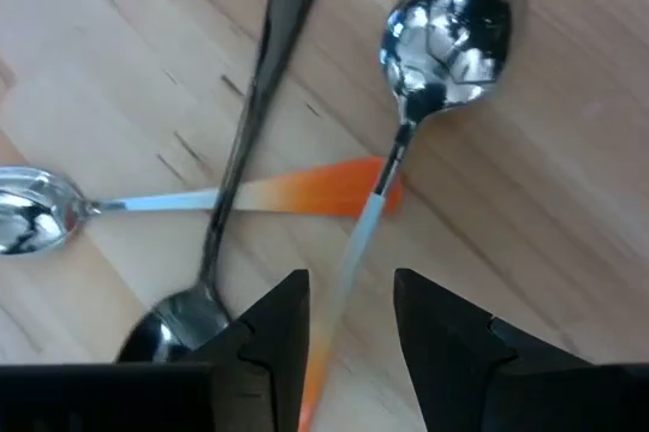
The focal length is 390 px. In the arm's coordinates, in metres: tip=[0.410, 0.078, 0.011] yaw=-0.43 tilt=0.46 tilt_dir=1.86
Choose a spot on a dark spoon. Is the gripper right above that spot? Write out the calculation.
Dark spoon: pixel (228, 191)
Spot straight below the gripper: (362, 279)
Error right in the picture ≈ -0.046 m
Error up in the picture ≈ 0.029 m
Picture right, in the arm's axes = (cos(yaw), sin(yaw)) = (cos(-0.43), sin(-0.43)) = (0.909, -0.417)
Picture up, in the arm's axes = (-sin(yaw), cos(yaw)) = (0.417, 0.909)
Move = error right × picture right + error up × picture up = -0.046 × (0.909, -0.417) + 0.029 × (0.417, 0.909) = (-0.030, 0.046) m
Goal = tip + move = (0.410, 0.078) + (-0.030, 0.046) = (0.380, 0.124) m
Distance to move = √((-0.030)² + 0.046²) = 0.055 m
Lined up (within 0.02 m)? 0.055 ≥ 0.02, so no
